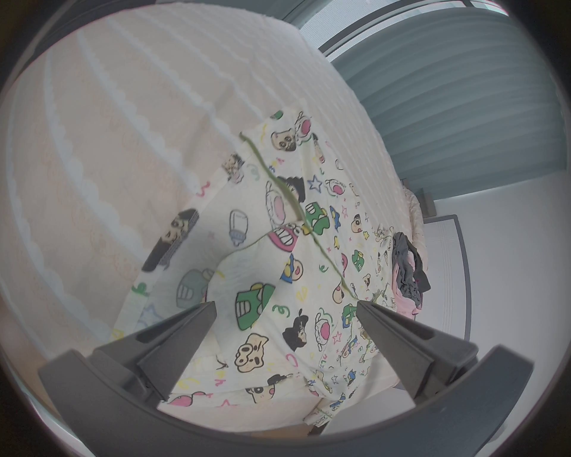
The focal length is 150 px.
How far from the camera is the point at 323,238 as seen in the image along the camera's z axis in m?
0.22

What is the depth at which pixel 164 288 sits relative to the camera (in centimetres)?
9.8

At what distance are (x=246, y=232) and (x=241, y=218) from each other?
15 mm

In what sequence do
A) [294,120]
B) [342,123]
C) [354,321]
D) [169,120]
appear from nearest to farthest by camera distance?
1. [169,120]
2. [294,120]
3. [354,321]
4. [342,123]

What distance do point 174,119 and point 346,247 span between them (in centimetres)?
32.7

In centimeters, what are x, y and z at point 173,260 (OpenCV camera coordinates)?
(-9.1, 2.6, 10.8)

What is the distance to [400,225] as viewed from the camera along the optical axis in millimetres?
700

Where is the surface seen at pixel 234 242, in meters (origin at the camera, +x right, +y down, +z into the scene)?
(-0.050, 0.014, 0.147)

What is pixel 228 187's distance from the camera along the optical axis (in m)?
0.15

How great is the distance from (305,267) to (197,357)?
6.15 inches

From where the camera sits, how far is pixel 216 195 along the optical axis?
14.3cm

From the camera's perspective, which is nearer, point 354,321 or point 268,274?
point 268,274

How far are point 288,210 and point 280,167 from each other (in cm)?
6.0

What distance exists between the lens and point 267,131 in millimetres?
196

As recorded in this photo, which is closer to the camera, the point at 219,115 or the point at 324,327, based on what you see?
the point at 219,115

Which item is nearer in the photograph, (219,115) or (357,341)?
(219,115)

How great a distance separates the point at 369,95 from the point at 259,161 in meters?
1.41

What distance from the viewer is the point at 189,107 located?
0.430 feet

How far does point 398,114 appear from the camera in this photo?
0.90m

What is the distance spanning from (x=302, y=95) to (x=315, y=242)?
0.35m

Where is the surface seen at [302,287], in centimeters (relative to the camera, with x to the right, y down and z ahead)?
(2.2, 7.6, 18.9)

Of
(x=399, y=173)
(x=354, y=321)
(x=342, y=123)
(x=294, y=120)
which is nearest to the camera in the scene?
(x=294, y=120)

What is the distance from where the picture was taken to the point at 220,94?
0.16 m
